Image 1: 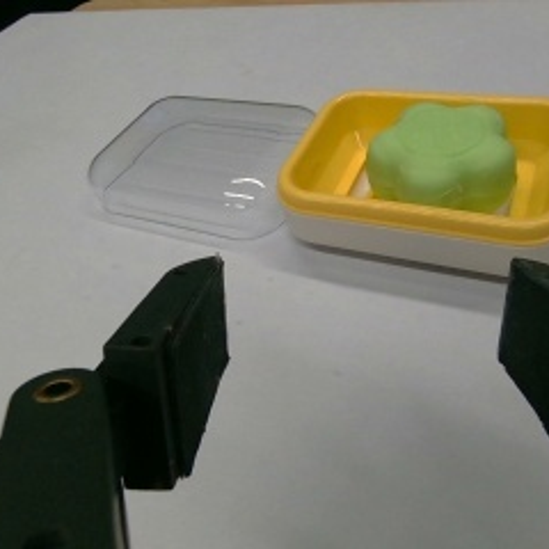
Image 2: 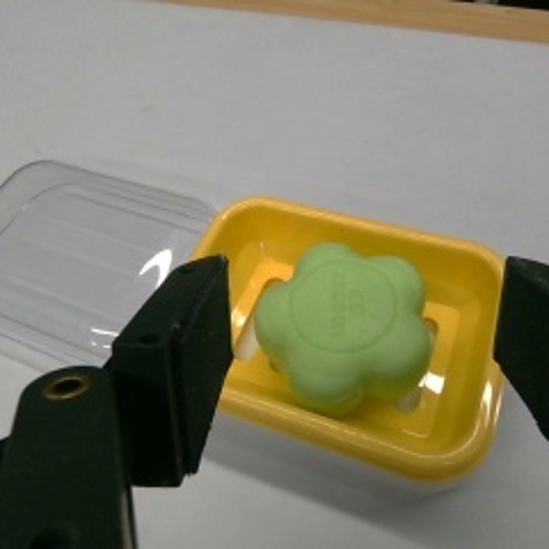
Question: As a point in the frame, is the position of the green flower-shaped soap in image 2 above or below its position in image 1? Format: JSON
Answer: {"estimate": "below"}

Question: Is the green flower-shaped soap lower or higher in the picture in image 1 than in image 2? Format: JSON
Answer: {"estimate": "higher"}

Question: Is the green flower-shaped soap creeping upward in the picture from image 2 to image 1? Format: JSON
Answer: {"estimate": "yes"}

